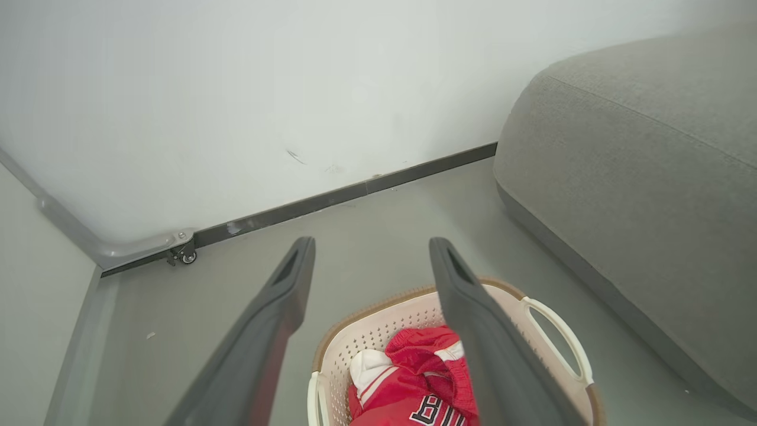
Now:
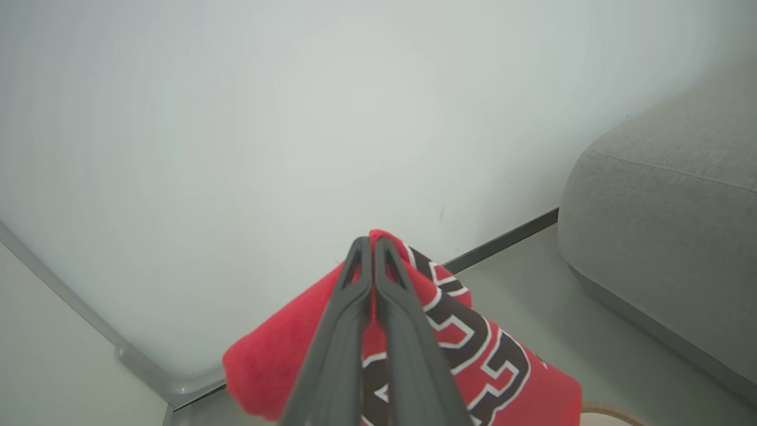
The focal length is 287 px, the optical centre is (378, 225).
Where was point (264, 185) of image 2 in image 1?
[213, 42]
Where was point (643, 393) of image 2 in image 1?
[528, 290]
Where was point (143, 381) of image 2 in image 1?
[68, 238]
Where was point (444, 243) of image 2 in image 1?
[393, 153]
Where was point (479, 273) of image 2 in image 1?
[421, 188]
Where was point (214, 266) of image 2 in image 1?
[150, 126]
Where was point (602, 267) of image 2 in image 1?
[523, 184]
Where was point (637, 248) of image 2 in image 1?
[554, 165]
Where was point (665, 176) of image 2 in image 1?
[593, 101]
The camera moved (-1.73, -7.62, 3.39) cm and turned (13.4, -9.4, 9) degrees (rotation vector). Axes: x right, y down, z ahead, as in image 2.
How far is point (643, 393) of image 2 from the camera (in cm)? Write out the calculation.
Match in image 1: (528, 290)
Lens distortion: too large to triangulate
Depth by eye ≈ 43.6 cm
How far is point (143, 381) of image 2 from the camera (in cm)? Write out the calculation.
Match in image 1: (68, 238)
Lens distortion: too large to triangulate
Depth by eye ≈ 57.6 cm
